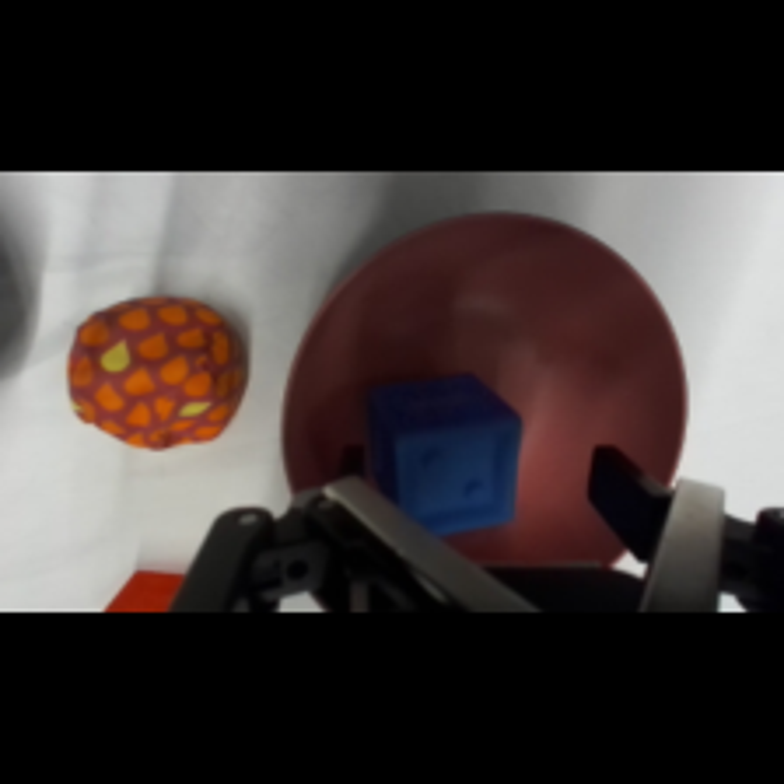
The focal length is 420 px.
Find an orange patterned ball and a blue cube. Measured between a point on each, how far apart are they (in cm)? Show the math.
Orange patterned ball: pixel (159, 372), depth ≈ 16.1 cm
Blue cube: pixel (446, 453), depth ≈ 17.0 cm
Difference across the image ≈ 11.5 cm
Depth difference = 17.0 − 16.1 = 0.9 cm
Total distance = √(difference across the image² + depth difference²) = √(11.5² + 0.9²) = 11.5 cm
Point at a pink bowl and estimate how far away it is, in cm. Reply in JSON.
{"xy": [544, 316], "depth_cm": 21.7}
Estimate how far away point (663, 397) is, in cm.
19.1
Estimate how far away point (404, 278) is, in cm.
19.1
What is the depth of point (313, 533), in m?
0.104
